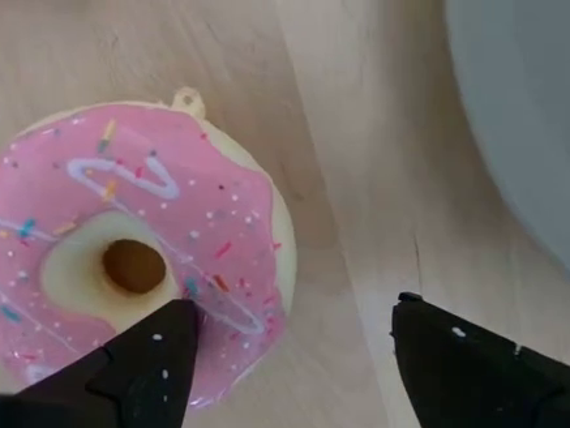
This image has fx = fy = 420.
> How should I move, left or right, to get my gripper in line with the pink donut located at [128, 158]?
left
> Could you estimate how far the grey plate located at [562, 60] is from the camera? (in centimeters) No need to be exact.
10 cm
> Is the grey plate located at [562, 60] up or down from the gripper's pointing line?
up
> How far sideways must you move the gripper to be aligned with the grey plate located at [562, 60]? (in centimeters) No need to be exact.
6 cm right
